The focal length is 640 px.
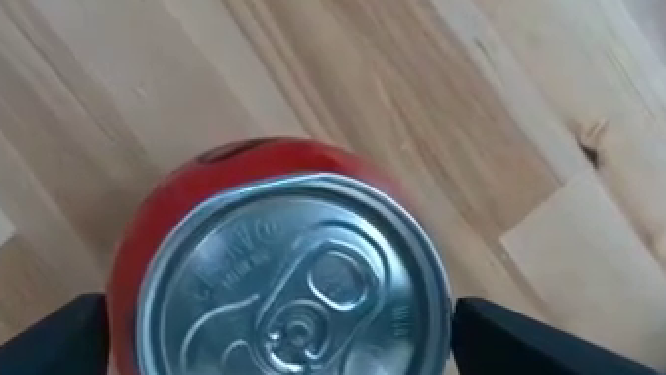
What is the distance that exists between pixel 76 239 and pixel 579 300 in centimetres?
18.8

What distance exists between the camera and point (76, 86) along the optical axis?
0.213 meters

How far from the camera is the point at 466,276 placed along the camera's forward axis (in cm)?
24.8

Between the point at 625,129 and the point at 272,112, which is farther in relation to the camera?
the point at 625,129

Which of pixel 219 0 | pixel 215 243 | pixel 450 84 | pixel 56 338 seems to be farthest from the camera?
pixel 450 84

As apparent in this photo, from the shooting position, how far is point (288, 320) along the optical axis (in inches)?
4.40

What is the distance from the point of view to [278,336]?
11.2 cm

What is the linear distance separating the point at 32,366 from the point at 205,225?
0.138ft

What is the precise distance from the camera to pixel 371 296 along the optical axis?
0.379ft

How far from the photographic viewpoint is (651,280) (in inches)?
10.41

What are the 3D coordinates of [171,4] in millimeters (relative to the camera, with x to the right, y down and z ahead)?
(-56, -63, 220)

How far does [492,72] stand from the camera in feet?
0.810

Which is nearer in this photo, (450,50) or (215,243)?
(215,243)

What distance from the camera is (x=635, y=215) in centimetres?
26.2

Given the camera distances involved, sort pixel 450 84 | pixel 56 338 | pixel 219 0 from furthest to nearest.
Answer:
pixel 450 84 → pixel 219 0 → pixel 56 338

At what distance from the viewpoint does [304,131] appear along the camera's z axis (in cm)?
23.2

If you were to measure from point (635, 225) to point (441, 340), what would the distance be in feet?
0.565

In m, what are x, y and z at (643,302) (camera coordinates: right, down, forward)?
(0.117, 0.044, 0.264)

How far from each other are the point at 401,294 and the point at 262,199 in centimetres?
3.0

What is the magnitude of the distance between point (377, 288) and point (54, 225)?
0.143m

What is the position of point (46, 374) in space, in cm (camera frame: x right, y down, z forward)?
(-3.3, 2.2, 7.0)

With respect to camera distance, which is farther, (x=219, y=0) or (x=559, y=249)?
(x=559, y=249)

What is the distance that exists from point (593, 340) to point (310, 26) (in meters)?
0.160
